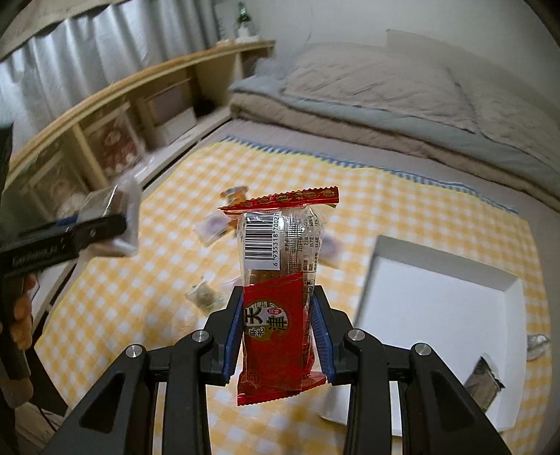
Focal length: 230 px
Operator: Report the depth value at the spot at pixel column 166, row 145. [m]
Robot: The depth is 0.673 meters.
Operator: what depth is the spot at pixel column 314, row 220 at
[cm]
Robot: Roughly 11.2 centimeters.
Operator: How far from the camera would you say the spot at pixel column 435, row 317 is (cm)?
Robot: Close to 26.2 centimeters.
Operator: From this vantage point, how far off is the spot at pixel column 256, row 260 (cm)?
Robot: It's 10.7 centimeters away.
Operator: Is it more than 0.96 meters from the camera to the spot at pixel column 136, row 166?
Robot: nope
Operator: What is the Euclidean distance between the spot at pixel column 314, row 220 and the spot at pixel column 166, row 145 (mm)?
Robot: My estimate is 750 millimeters.
